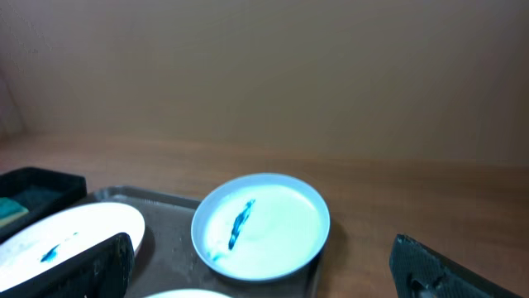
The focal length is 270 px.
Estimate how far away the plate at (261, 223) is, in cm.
35.7
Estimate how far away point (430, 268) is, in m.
0.073
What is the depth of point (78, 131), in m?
0.815
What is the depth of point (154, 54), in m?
0.636
